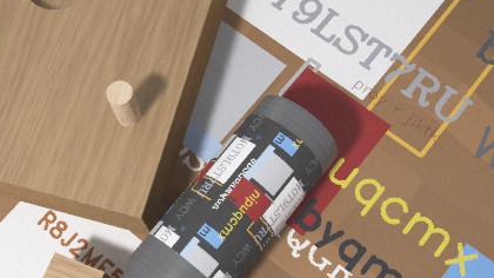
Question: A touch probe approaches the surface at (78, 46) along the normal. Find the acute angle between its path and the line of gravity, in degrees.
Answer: 0°

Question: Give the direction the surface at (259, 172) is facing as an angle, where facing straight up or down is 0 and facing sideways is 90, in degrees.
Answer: 7°

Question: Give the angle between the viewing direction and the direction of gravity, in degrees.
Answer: 22°

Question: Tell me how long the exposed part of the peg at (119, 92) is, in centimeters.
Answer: 2.8 centimetres

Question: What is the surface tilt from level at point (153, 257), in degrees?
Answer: 27°

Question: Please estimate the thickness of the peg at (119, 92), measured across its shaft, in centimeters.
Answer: 1.4 centimetres

